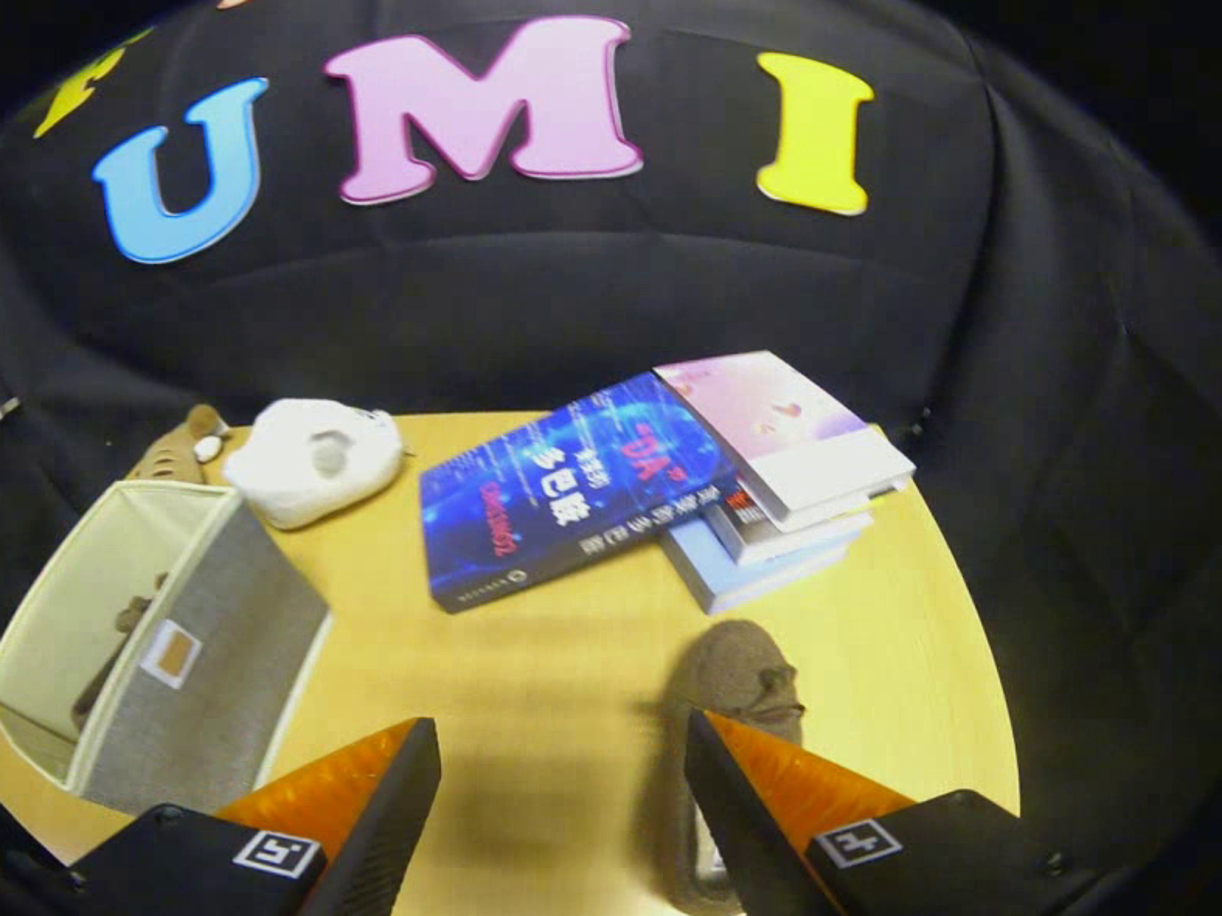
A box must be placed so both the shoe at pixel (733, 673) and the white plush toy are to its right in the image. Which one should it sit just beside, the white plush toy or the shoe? The white plush toy
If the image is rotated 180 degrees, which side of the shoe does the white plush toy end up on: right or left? Right
